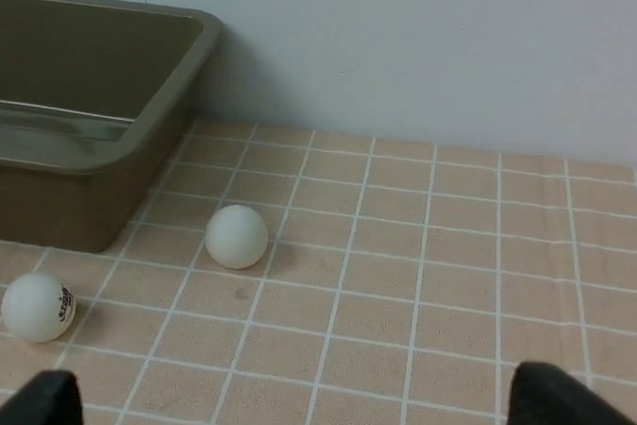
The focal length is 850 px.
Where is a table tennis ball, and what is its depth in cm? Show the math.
Position in the image: (237, 231)
Edges: (205, 237), (268, 237)
Size in pixels = 268 - 205 = 63 px
Real size ≈ 3.9 cm
Distance from the camera = focal length · real size / size in pixels = 850 · 3.9 / 63 = 52.6 cm
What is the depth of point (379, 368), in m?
0.474
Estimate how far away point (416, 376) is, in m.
0.470
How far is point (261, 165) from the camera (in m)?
0.638
